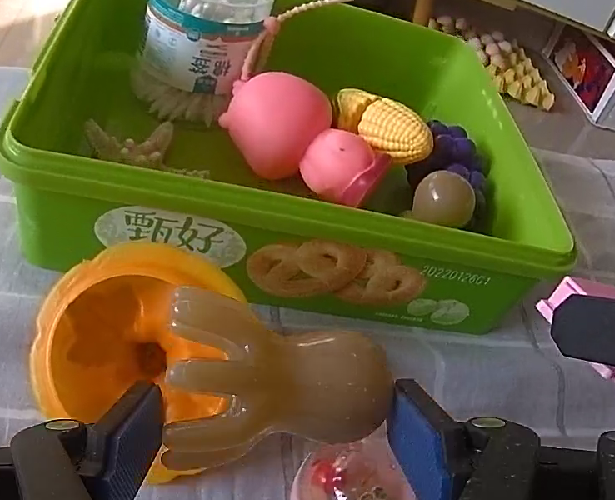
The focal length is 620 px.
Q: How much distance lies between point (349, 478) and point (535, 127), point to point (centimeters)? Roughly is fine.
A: About 116 centimetres, straight-line.
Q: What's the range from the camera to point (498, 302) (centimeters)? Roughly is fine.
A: 29 centimetres, roughly.
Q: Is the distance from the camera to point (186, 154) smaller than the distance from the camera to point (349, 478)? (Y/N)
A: N
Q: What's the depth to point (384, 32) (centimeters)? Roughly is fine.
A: It's 39 centimetres away.
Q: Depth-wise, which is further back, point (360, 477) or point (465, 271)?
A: Probably point (465, 271).
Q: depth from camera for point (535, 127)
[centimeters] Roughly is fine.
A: About 121 centimetres.
